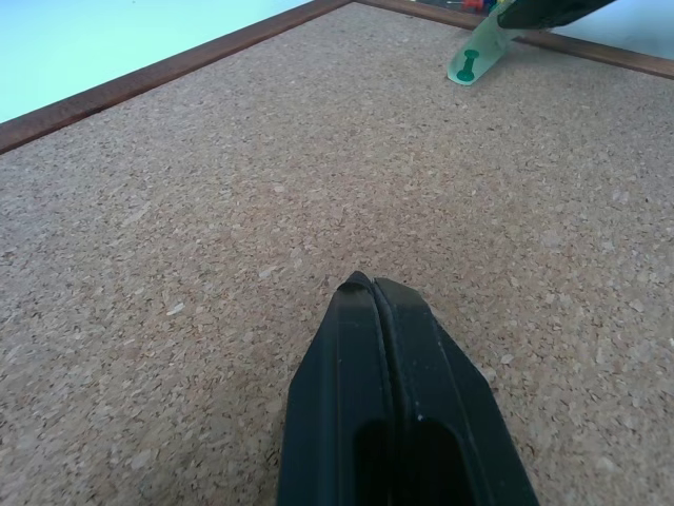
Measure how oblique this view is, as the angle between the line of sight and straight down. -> 42°.
